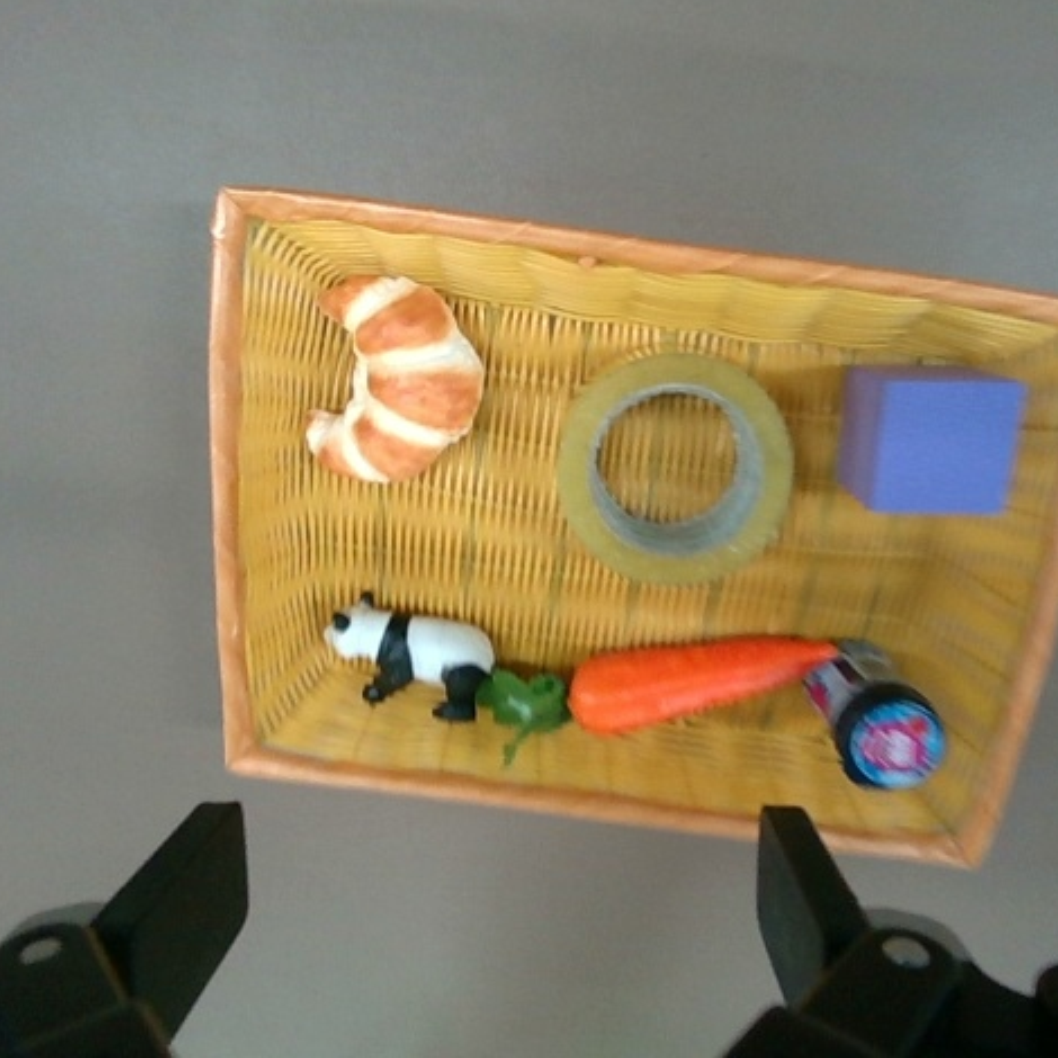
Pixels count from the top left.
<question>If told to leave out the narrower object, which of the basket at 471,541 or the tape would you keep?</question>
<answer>the basket</answer>
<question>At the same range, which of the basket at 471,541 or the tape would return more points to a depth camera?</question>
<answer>the basket</answer>
